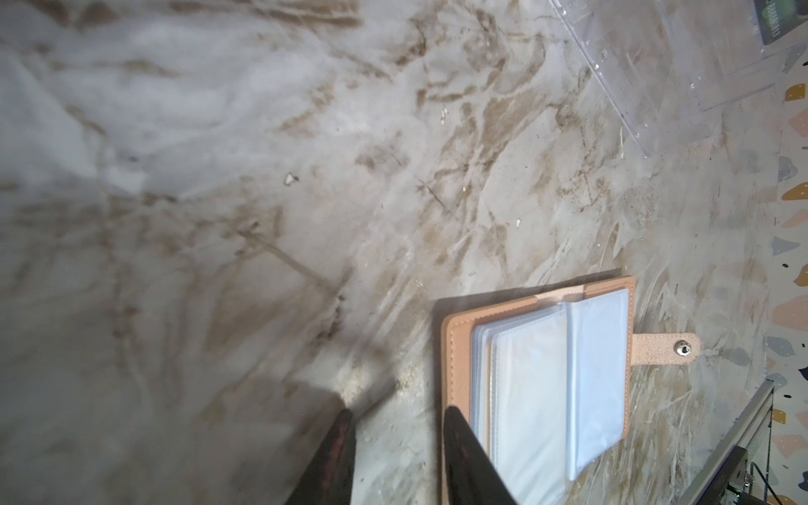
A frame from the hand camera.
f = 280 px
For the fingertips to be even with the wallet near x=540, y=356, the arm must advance 3.4 centimetres.
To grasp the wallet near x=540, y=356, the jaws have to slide right.
